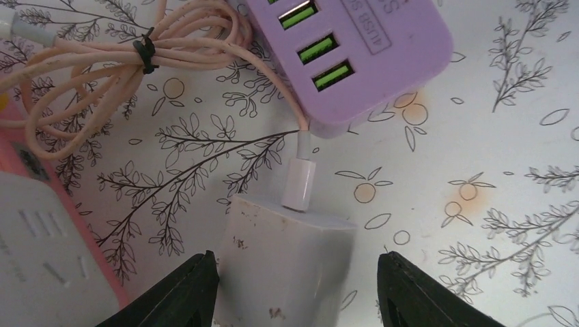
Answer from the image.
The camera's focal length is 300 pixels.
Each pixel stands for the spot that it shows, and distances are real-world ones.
Going straight from the spot at (543,103) to the spot at (47,298) covers 0.169 m.
The camera's distance to the spot at (412,247) is greater than its distance to the spot at (315,70) by 0.026 m.
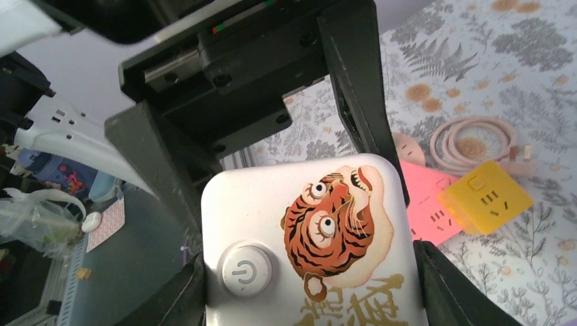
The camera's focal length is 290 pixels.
Going straight from the spot at (552,43) to the spot at (313,111) covers 0.404 m.
The camera's distance to the spot at (552,43) is greater than its distance to the spot at (343,64) by 0.349 m.
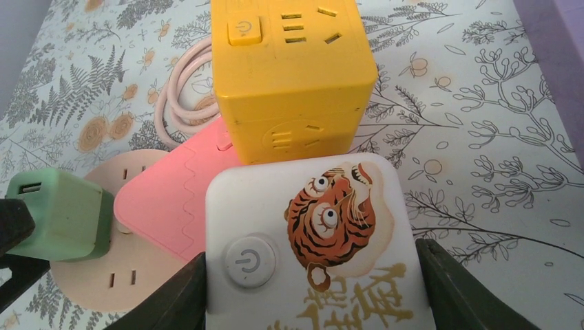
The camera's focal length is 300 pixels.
Going straight from the spot at (366,150) to the spot at (346,306) covers 0.118 m.
The camera's distance to the spot at (178,95) is greater than its distance to the spot at (366,150) by 0.087 m.
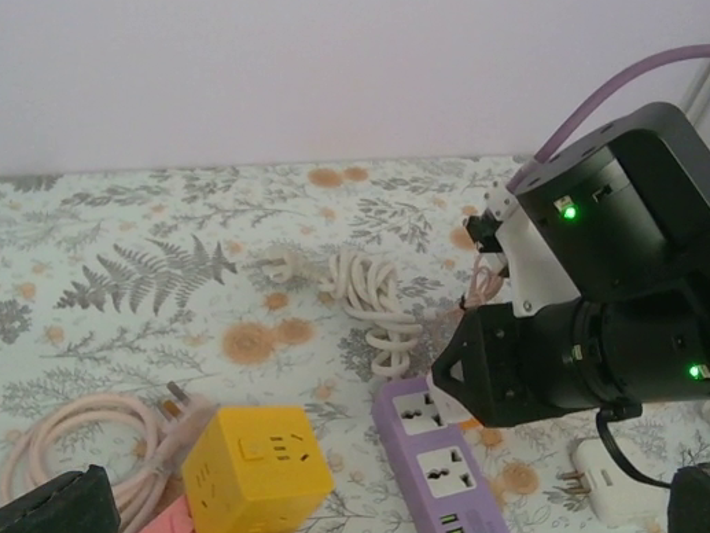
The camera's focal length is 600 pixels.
Going straight from the spot at (341,466) to the spot at (21,519) covers 0.375 m.
The camera's distance to the spot at (4,70) is greater than its distance to the spot at (673,243) by 0.328 m.
